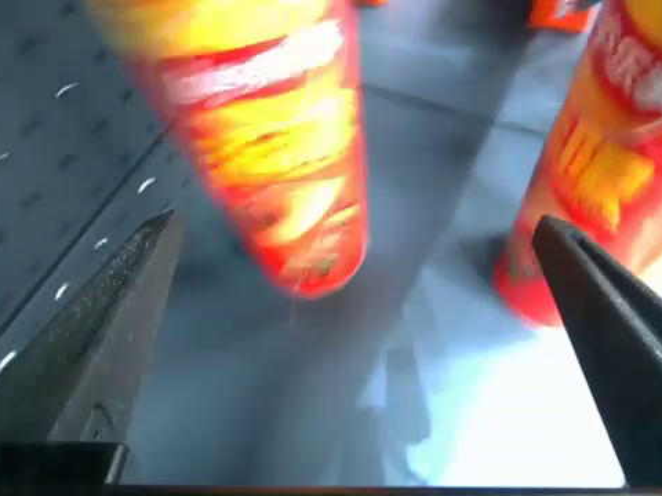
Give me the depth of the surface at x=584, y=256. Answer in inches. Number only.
4.1
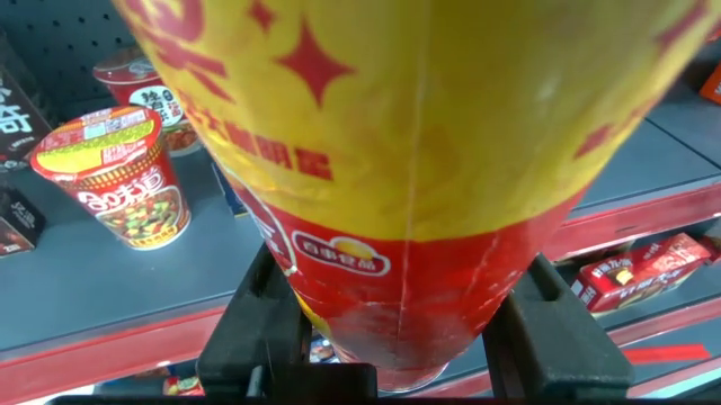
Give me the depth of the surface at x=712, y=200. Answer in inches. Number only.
15.8
